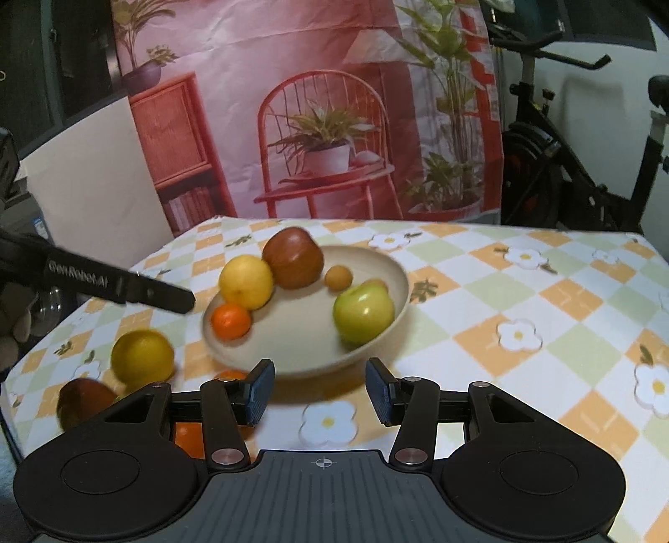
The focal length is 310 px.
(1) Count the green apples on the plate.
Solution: There is one green apple on the plate.
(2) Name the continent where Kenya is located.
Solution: Kenya is located in Africa.
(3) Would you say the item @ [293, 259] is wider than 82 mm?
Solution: no
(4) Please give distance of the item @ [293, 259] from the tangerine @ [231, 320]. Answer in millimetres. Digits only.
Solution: 85
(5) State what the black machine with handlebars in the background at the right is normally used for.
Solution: It is an exercise bike, normally used for indoor cycling workouts.
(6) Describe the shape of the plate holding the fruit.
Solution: The plate is round.
